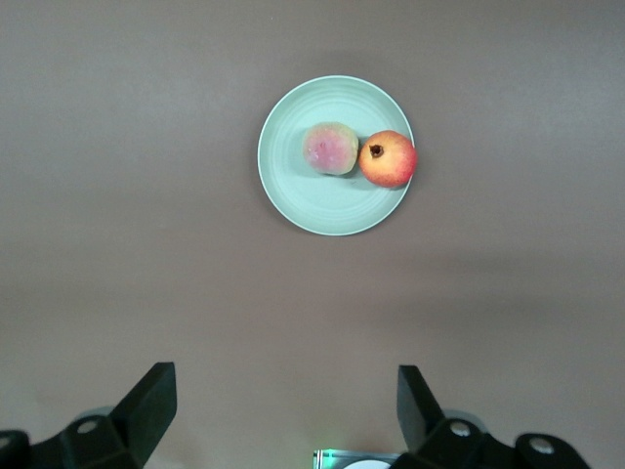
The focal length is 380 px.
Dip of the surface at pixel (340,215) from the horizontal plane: 13°
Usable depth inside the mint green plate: 0.6 in
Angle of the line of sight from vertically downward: 11°
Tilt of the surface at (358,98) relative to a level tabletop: 13°
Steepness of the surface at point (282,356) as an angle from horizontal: 0°
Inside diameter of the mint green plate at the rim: 8.3 in
